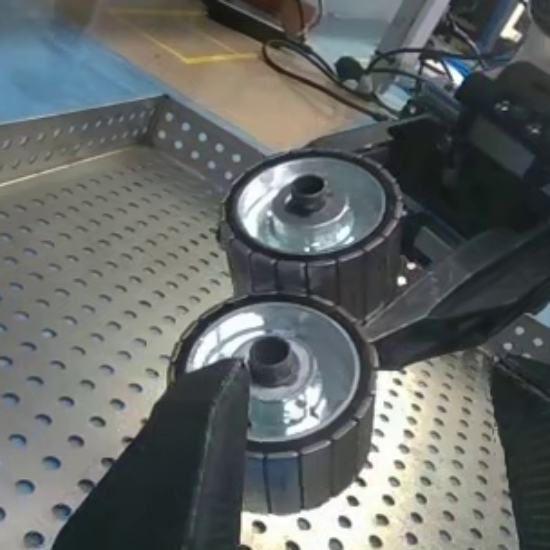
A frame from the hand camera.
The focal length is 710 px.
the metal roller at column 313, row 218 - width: 38 millimetres
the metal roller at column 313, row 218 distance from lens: 146 millimetres
